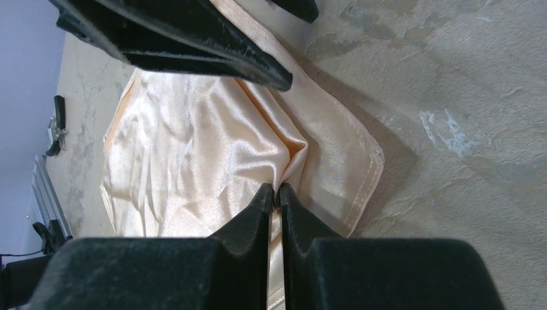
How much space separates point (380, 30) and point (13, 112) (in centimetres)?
68.1

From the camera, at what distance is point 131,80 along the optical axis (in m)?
0.292

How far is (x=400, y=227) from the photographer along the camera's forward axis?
0.123 meters

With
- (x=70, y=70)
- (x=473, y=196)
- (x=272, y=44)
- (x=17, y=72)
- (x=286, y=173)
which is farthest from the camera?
(x=17, y=72)

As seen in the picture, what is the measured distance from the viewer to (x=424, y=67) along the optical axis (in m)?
0.119

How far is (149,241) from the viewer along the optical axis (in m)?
0.034

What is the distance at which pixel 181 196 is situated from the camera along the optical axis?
0.678ft

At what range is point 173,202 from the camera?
21.4 centimetres

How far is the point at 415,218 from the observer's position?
119 mm

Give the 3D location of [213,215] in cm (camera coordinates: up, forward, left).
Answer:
(-3.6, 18.4, 4.3)

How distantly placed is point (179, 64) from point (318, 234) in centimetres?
10.7

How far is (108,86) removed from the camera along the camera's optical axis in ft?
1.155

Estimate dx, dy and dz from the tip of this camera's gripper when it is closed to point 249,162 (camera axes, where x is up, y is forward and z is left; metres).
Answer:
(0.014, 0.014, 0.016)

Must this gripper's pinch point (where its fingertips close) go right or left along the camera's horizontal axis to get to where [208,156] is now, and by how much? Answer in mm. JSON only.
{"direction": "left", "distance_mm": 46}

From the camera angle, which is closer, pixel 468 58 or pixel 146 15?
pixel 146 15

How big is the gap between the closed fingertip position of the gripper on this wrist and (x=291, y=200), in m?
0.036

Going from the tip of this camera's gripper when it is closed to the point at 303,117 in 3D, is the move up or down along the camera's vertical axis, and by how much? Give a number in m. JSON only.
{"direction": "up", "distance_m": 0.039}

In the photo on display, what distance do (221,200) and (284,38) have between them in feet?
0.352

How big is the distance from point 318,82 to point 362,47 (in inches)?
1.11

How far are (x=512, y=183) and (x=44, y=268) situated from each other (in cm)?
54.2

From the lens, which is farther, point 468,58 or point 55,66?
point 55,66

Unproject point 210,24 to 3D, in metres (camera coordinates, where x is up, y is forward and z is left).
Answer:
(0.047, 0.098, 0.024)

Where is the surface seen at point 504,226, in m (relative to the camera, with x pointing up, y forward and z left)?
(-0.024, 0.100, -0.082)

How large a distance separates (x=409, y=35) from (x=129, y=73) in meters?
0.297

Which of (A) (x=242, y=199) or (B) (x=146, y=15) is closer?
(B) (x=146, y=15)

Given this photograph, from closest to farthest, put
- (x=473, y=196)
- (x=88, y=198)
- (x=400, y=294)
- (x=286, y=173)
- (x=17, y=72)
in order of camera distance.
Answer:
(x=400, y=294), (x=473, y=196), (x=286, y=173), (x=88, y=198), (x=17, y=72)

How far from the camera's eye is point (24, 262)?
15.64 inches
